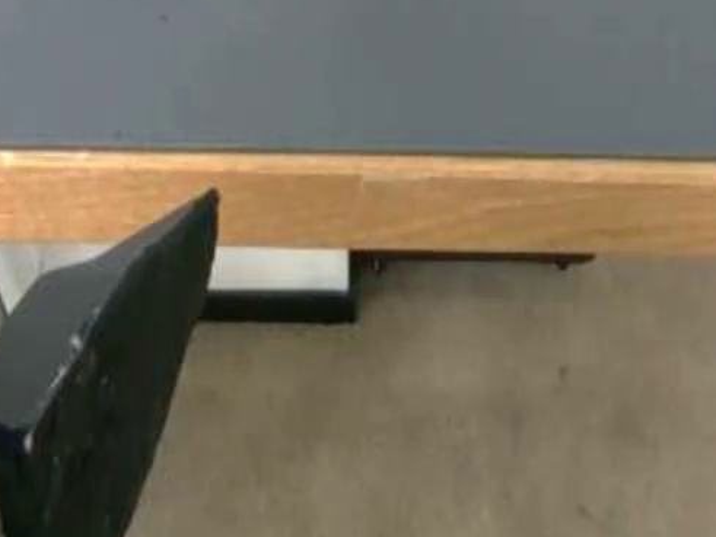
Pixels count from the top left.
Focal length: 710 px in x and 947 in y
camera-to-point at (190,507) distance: 97.6 centimeters.
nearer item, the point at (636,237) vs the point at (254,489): The point at (636,237).
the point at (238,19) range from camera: 24.0 centimeters.
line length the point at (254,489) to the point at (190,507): 8.4 centimeters.
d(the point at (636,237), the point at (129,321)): 15.7 centimeters.
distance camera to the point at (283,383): 109.4 centimeters.
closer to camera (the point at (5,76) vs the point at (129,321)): The point at (129,321).
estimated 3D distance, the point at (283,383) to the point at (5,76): 89.0 centimeters.
